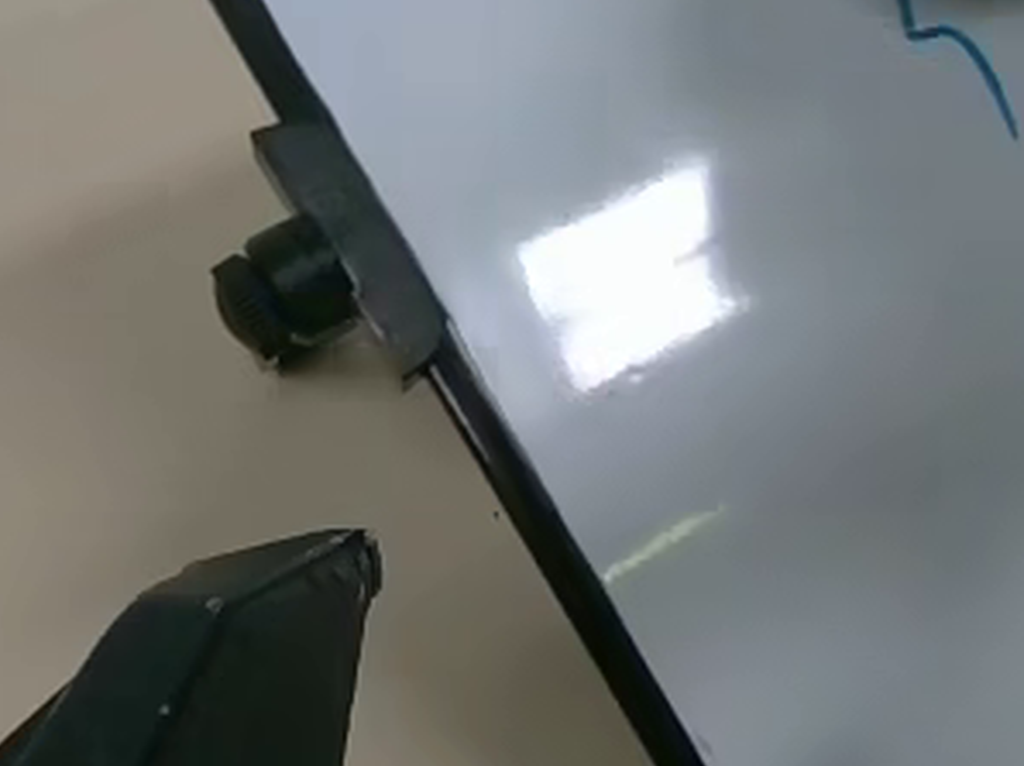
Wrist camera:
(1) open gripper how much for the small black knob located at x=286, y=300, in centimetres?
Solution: 1.4 cm
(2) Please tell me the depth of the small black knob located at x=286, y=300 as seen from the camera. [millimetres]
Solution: 152 mm
